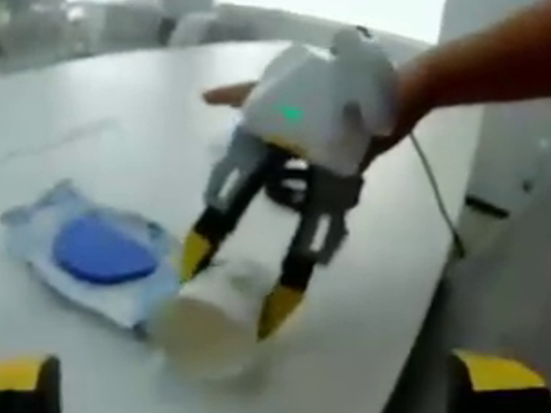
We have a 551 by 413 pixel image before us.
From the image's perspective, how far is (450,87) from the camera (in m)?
0.273

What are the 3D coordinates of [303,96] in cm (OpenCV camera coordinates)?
(1.4, -5.4, 18.5)

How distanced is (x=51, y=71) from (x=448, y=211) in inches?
43.18

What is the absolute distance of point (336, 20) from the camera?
2.384 metres

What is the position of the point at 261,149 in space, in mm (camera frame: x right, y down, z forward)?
(-9, -38, 256)

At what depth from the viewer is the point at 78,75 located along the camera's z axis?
936mm

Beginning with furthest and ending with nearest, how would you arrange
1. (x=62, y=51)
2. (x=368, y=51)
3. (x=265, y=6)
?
(x=265, y=6)
(x=62, y=51)
(x=368, y=51)

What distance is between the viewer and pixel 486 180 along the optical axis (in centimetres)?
223.3

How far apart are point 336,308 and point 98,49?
2.685 metres

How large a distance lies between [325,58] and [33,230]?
1.019 feet

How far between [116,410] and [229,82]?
3.032 feet

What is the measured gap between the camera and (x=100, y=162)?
494 millimetres

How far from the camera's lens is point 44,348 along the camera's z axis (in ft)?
0.752

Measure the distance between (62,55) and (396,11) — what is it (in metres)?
2.220

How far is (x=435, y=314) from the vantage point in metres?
0.332

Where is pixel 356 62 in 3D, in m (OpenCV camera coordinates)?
(0.040, -0.070, 0.176)

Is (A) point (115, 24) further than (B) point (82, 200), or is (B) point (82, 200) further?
(A) point (115, 24)

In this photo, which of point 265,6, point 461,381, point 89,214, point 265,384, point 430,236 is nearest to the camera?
point 461,381

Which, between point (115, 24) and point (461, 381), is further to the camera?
point (115, 24)

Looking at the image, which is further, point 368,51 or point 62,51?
point 62,51

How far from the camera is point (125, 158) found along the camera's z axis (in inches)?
20.26

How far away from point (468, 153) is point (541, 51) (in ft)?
1.996

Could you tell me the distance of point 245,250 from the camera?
0.374 meters
